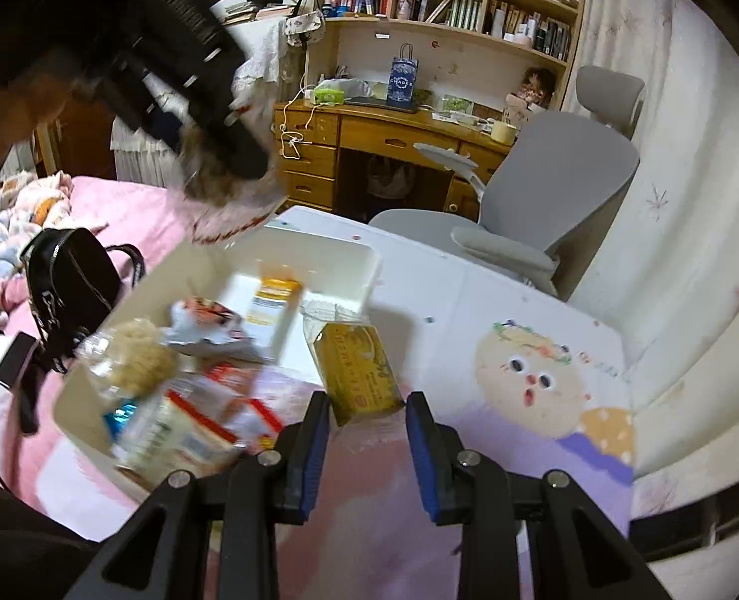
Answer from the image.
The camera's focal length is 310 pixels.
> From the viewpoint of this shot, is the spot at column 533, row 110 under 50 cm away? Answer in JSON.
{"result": false}
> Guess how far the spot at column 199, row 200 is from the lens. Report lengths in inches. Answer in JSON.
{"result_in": 5.1}
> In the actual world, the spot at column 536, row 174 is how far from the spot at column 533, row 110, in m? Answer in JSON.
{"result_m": 0.746}
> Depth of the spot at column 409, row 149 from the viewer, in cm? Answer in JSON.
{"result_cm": 108.2}
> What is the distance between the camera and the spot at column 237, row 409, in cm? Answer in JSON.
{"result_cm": 22.6}
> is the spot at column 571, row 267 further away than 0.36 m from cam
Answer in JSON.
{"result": true}
